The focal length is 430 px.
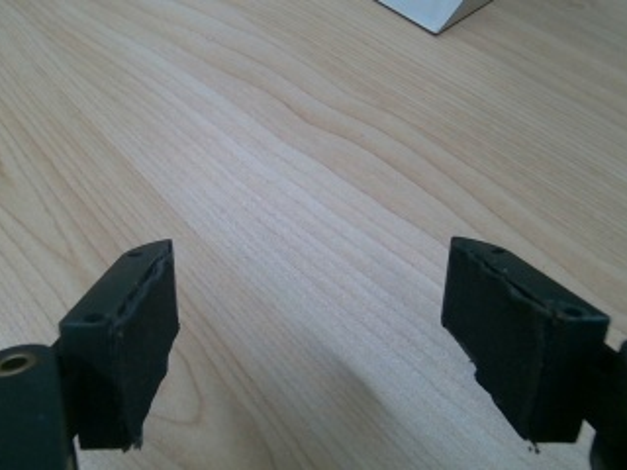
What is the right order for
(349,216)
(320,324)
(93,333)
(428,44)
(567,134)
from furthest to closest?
(428,44), (567,134), (349,216), (320,324), (93,333)

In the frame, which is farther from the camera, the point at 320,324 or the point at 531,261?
the point at 531,261

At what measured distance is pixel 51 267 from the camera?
13.3 cm

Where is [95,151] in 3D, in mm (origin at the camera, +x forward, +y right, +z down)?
(160, -86, -33)

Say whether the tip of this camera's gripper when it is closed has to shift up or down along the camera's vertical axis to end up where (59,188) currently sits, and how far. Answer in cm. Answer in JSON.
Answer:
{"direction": "up", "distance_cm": 2.3}

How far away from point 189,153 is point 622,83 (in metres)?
0.22

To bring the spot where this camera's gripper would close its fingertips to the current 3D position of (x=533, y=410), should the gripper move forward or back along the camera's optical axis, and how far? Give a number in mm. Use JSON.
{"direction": "back", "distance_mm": 42}

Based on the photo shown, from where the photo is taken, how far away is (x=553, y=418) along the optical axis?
7.1 cm

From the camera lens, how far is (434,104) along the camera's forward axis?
0.660ft

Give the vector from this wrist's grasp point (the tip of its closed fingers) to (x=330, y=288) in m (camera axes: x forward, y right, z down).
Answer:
(0.032, 0.007, 0.012)

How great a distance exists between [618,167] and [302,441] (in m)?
0.18

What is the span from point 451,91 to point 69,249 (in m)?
0.18

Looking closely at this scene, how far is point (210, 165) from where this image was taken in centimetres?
16.5

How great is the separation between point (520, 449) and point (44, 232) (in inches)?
6.49

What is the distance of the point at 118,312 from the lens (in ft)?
0.20

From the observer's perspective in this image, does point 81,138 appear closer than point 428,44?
Yes

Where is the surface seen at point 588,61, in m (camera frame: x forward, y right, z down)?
(0.235, 0.143, -0.091)

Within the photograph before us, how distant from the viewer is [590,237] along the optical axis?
172mm

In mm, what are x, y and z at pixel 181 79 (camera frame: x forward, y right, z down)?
(188, -60, -71)

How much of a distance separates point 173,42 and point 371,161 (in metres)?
0.11

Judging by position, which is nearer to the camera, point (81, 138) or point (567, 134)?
point (81, 138)

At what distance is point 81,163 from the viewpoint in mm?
156

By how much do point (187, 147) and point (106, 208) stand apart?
0.04 meters

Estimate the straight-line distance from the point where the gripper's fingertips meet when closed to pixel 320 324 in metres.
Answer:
0.03

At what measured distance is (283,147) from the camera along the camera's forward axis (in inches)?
6.88

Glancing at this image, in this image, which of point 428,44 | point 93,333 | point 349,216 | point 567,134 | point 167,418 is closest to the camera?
point 93,333

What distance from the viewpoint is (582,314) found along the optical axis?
0.07 metres
